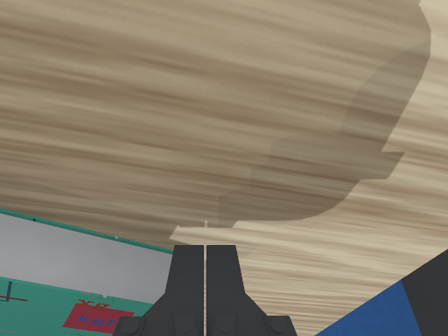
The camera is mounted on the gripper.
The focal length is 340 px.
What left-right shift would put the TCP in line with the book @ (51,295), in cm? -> left by 5
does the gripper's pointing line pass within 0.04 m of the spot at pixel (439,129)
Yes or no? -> no
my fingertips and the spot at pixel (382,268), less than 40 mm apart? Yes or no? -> no
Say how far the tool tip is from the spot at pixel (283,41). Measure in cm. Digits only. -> 8
